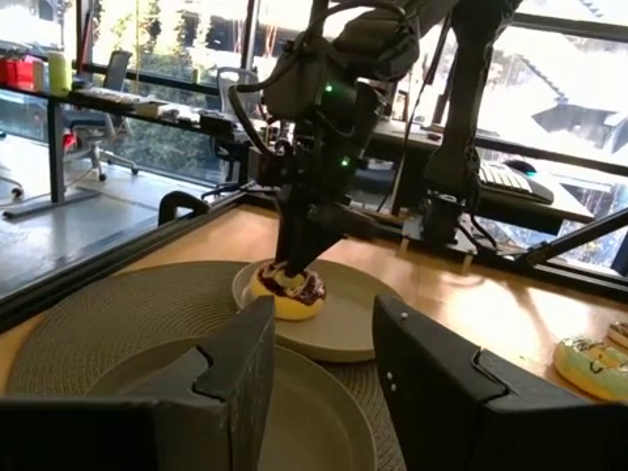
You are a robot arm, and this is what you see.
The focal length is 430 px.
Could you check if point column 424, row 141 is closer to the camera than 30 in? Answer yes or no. no
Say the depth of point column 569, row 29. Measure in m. 2.723 m, roughly.
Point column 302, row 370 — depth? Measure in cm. It's roughly 34.5 cm from the lens.
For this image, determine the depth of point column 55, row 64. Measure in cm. About 217.3 cm.
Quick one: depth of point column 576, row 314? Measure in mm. Roughly 621 mm.
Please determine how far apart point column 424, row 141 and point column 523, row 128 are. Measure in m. Estimated: 2.236 m.
